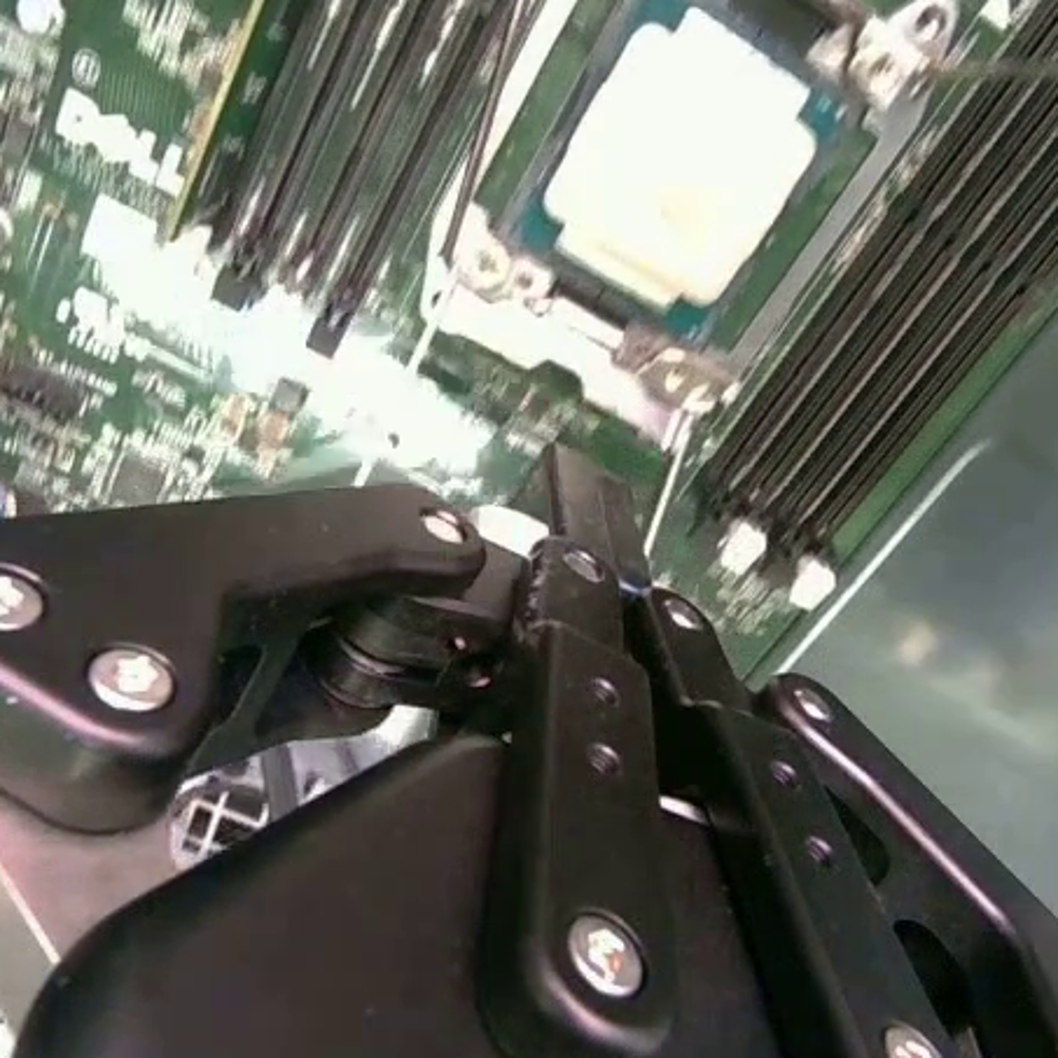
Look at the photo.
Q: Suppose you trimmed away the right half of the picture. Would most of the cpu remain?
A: no
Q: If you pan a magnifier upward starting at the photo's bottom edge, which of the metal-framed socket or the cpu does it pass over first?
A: the metal-framed socket
